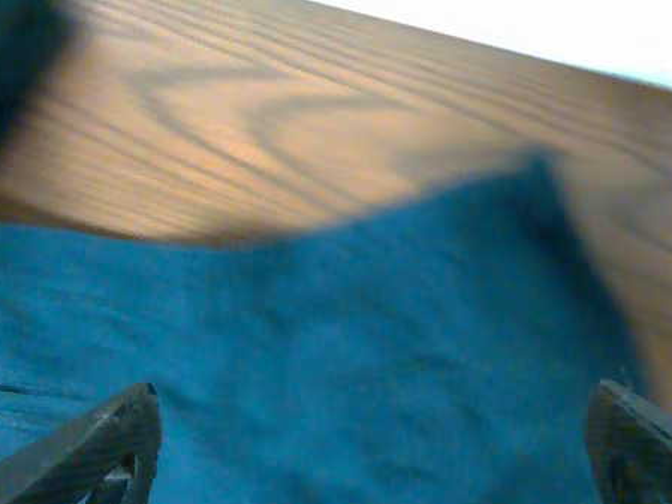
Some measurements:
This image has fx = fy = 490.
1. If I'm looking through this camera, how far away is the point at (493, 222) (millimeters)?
294
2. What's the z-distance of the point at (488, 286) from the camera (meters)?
0.284
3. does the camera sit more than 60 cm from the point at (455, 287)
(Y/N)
N
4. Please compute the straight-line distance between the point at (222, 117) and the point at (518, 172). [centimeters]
20.2
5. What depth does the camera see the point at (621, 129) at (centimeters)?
29.9
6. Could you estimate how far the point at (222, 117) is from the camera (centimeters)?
33.7
